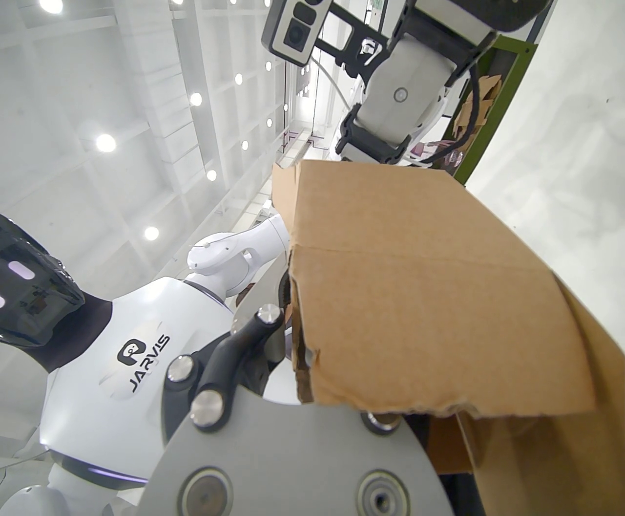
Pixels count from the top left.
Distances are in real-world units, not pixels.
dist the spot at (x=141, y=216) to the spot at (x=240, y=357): 5.2 m
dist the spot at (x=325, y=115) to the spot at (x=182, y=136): 4.1 m
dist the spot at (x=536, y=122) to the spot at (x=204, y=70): 5.6 m
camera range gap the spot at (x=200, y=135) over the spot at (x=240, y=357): 5.0 m
